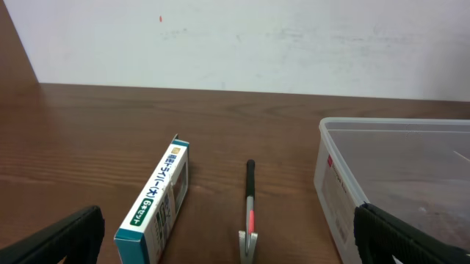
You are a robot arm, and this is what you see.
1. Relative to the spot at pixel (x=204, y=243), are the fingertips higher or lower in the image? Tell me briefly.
In the image, the fingertips appear higher than the spot at pixel (x=204, y=243).
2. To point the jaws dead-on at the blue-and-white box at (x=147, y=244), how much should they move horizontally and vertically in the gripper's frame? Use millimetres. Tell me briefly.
The gripper should go 74 millimetres left and 100 millimetres down.
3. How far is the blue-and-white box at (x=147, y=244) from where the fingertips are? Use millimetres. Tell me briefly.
Distance from the fingertips to the blue-and-white box: 140 millimetres.
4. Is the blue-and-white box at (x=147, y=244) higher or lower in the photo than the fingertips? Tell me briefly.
In the photo, the blue-and-white box at (x=147, y=244) appears lower than the fingertips.
